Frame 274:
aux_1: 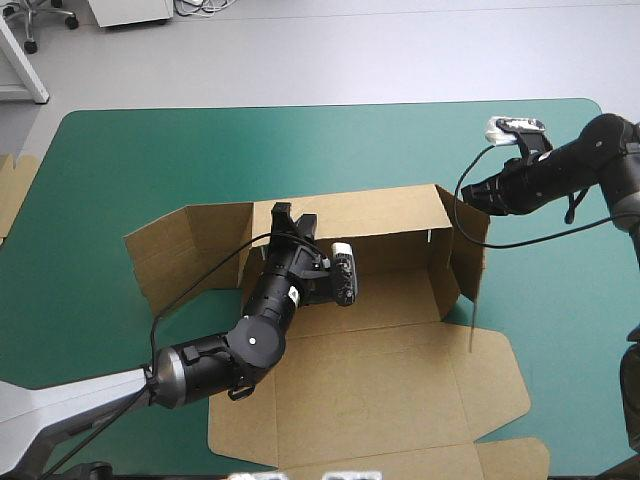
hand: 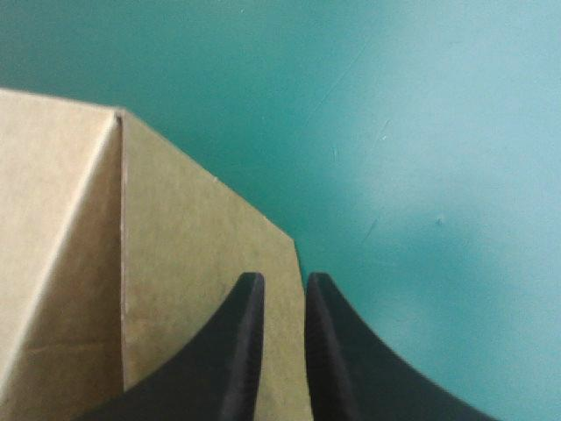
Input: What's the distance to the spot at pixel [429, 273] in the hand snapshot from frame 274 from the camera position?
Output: The camera sees the spot at pixel [429, 273] in the hand snapshot from frame 274 at a depth of 25.2 cm.
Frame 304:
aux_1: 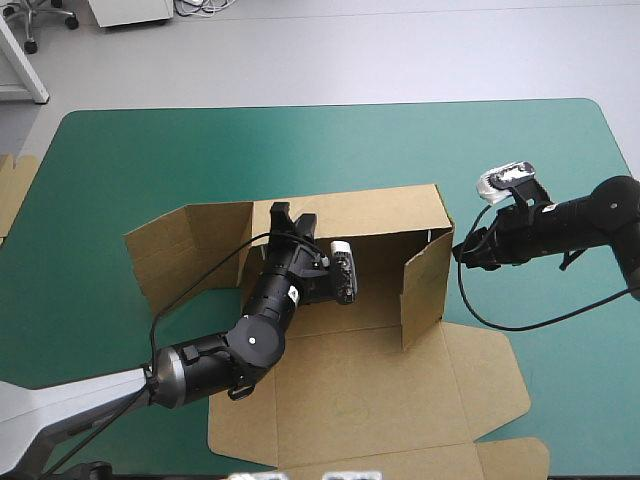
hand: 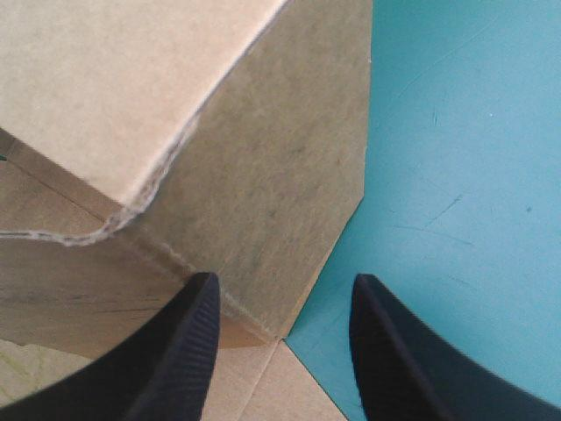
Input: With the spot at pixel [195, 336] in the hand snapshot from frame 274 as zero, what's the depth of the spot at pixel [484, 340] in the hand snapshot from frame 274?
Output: The spot at pixel [484, 340] in the hand snapshot from frame 274 sits deeper in the scene than the spot at pixel [195, 336] in the hand snapshot from frame 274, by 15.4 cm.
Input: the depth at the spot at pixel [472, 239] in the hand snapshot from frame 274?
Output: The spot at pixel [472, 239] in the hand snapshot from frame 274 has a depth from the camera of 24.6 cm.
